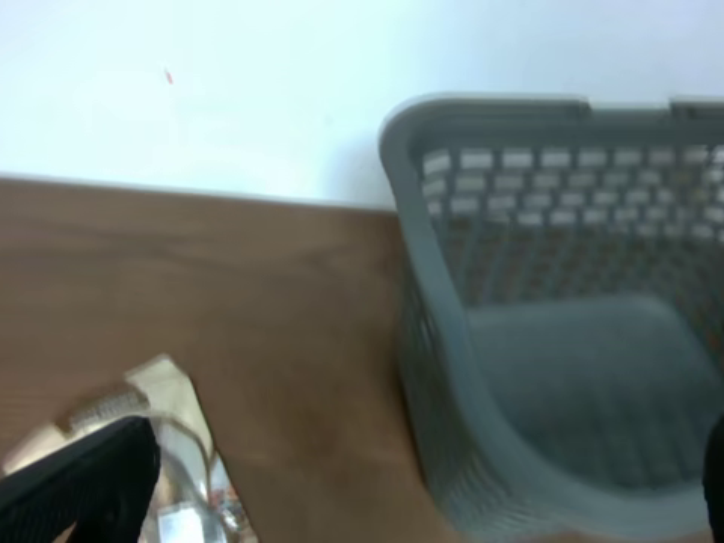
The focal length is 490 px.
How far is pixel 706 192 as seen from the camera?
18.78 inches

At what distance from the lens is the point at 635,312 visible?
56.9 centimetres

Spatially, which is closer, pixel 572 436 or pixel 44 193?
pixel 572 436

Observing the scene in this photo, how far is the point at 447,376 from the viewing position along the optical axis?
0.230 metres

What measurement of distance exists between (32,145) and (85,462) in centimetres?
69.7

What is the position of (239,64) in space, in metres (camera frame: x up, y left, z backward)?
(0.232, 0.137, -0.555)

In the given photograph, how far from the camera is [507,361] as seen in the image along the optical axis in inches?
20.36

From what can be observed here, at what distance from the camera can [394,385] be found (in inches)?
20.44

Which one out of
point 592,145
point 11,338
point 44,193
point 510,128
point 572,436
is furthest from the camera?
point 44,193

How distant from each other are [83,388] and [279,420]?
0.193 m

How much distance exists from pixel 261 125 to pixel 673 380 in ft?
1.837

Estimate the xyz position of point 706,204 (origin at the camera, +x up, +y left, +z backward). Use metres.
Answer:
(0.070, -0.361, -0.489)

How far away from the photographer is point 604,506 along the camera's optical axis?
189 millimetres

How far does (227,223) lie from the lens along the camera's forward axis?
646mm

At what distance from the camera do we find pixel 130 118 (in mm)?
607

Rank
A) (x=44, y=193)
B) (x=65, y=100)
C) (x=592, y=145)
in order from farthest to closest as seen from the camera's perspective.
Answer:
(x=44, y=193), (x=65, y=100), (x=592, y=145)

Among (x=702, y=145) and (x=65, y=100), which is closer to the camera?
(x=702, y=145)

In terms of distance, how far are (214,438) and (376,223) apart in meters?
0.340

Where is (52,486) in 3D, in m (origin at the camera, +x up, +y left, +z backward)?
(-0.031, 0.044, -0.071)

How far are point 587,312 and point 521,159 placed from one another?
0.241 meters

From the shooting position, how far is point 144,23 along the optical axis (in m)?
0.528

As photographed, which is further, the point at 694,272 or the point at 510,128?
the point at 694,272
